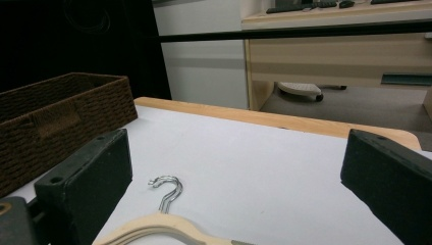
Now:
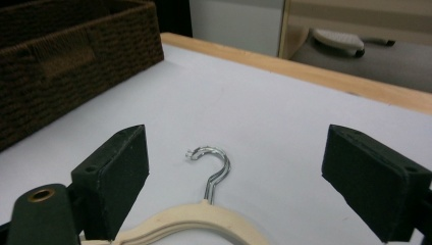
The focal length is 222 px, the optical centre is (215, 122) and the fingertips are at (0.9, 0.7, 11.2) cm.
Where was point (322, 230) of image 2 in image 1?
[244, 222]
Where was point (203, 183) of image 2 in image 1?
[160, 202]
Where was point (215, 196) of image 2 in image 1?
[169, 210]
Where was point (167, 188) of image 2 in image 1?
[132, 209]
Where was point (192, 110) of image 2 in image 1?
[156, 153]
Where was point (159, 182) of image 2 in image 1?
[127, 206]
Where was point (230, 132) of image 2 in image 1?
[185, 164]
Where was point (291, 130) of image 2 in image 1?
[231, 158]
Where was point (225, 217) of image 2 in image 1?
[172, 220]
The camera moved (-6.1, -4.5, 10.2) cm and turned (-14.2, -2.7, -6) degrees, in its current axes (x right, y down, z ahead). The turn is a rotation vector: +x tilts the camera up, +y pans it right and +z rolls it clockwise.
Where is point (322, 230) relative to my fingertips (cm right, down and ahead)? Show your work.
Same point in image 1: (244, 222)
Lens distortion: small
Corrected for the turn = (244, 222) rotated by (14.2, 2.7, 6) degrees = (245, 165)
Shift in x = 245 - 322 = -77 px
Pixels from centre = 245 - 215 = 30 px
Depth = (focal length · move right - pixels from centre · move ahead) / shift = (222 · (-6.1) - 30 · 10.2) / (-77) = (-1354.2 - 306) / (-77) = -1660.2 / (-77) = 21.6 cm
Right of the camera = (x - centre x) · depth / focal length = (322 - 215) · 21.6 / 222 = 10.4 cm
Down from the camera = (y - centre y) · depth / focal length = (230 - 122) · 21.6 / 222 = 10.5 cm
From the fingertips = (right, down, depth) - fingertips = (10.4, 10.5, 21.6) - (0.9, 0.7, 11.2) = (9.5, 9.8, 10.4) cm
Would closing now pinch that exact spot? no
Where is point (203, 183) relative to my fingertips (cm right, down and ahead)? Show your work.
Same point in image 1: (160, 202)
Lens distortion: small
Corrected for the turn = (160, 202) rotated by (14.2, 2.7, 6) degrees = (169, 138)
Shift in y = 138 - 183 = -45 px
Pixels from centre = 138 - 122 = 16 px
Depth = (focal length · move down - pixels from centre · move ahead) / shift = (222 · (-4.5) - 16 · 10.2) / (-45) = (-999 - 163.2) / (-45) = -1162.2 / (-45) = 25.8 cm
Right of the camera = (x - centre x) · depth / focal length = (203 - 215) · 25.8 / 222 = -1.4 cm
Down from the camera = (y - centre y) · depth / focal length = (183 - 122) · 25.8 / 222 = 7.1 cm
From the fingertips = (right, down, depth) - fingertips = (-1.4, 7.1, 25.8) - (0.9, 0.7, 11.2) = (-2.3, 6.4, 14.6) cm
Would closing now pinch that exact spot? no
